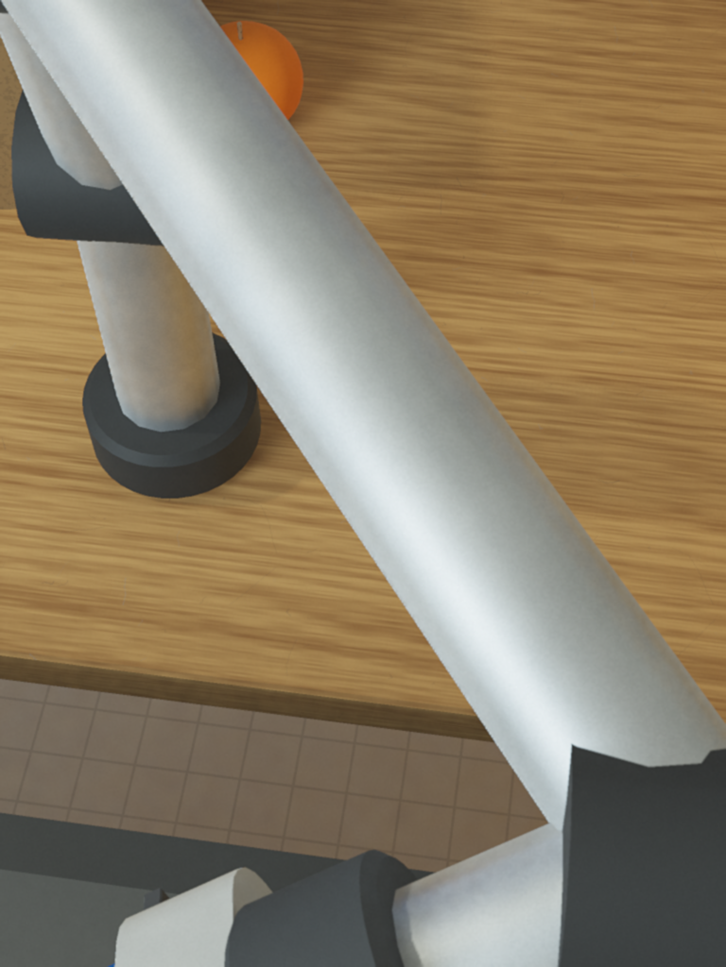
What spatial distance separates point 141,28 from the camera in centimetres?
42.7

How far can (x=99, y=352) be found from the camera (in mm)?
789

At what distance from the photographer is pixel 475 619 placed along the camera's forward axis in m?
0.370

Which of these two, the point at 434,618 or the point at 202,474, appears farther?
the point at 202,474

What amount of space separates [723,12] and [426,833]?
0.736 meters

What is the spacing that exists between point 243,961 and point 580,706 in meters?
0.099

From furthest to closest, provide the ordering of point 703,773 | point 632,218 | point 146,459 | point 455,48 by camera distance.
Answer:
point 455,48, point 632,218, point 146,459, point 703,773

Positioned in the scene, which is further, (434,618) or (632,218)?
(632,218)

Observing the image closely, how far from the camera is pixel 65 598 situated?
2.337ft

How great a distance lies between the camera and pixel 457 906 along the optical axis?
1.187 ft

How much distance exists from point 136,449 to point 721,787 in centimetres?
42.0

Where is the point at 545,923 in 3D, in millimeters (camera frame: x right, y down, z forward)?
(41, 99, 351)

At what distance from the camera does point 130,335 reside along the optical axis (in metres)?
0.661

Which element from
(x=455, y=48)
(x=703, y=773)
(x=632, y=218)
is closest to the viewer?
(x=703, y=773)

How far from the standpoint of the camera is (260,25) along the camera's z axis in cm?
84.0

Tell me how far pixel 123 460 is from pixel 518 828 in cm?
74.1

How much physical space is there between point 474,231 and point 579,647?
497mm

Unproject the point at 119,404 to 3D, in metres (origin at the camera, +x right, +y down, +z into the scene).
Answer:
(-0.114, -0.037, 0.728)

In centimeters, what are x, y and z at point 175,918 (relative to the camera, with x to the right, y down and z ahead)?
(-4.8, 11.1, 39.9)

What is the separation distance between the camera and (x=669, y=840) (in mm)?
339

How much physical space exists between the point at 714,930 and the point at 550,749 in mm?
54

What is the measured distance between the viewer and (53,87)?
52.1 cm
